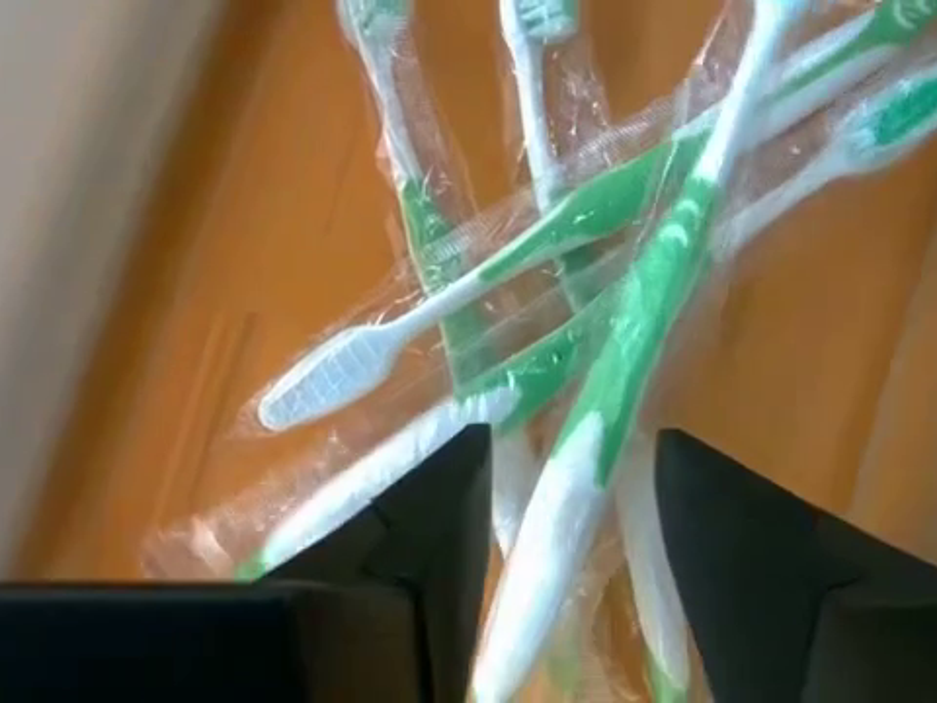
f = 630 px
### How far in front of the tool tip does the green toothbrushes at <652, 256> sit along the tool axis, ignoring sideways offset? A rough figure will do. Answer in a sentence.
The gripper's remaining advance to be level with the green toothbrushes at <652, 256> is 2 centimeters.

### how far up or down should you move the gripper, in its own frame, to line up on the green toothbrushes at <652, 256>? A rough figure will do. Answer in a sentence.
In the tool frame, the vertical correction needed to align with the green toothbrushes at <652, 256> is 3 centimeters up.

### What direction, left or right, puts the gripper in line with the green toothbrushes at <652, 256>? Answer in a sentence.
Compared with the jaws, the green toothbrushes at <652, 256> is off to the right.

